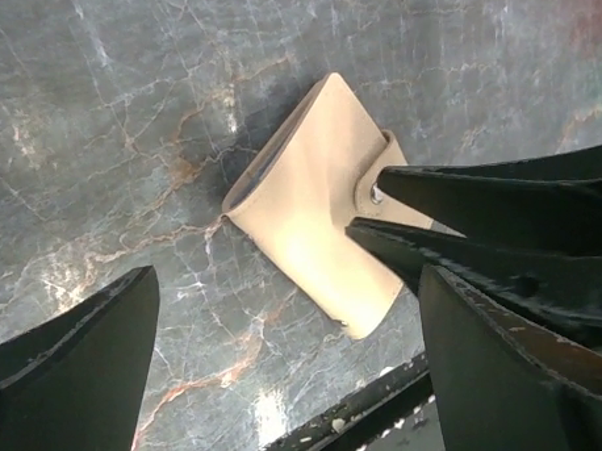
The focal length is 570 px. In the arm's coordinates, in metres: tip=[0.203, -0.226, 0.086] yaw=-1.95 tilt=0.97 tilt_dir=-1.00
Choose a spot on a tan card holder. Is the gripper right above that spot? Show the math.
Tan card holder: pixel (300, 192)
Spot straight below the gripper: (149, 239)
Gap right in the image ≈ 0.057 m
Gap up in the image ≈ 0.014 m
Image right, in the arm's axes = (cos(yaw), sin(yaw)) = (cos(-1.95), sin(-1.95)) = (-0.370, -0.929)
Image up, in the arm's axes = (-sin(yaw), cos(yaw)) = (0.929, -0.370)
Move = gap right * image right + gap up * image up = 0.057 * (-0.370, -0.929) + 0.014 * (0.929, -0.370) = (-0.008, -0.058) m
New position = tip + move = (0.203, -0.226) + (-0.008, -0.058) = (0.195, -0.284) m
Distance to move = sqrt((-0.008)^2 + (-0.058)^2) = 0.059 m
Lined up (within 0.02 m)? 0.059 >= 0.02, so no
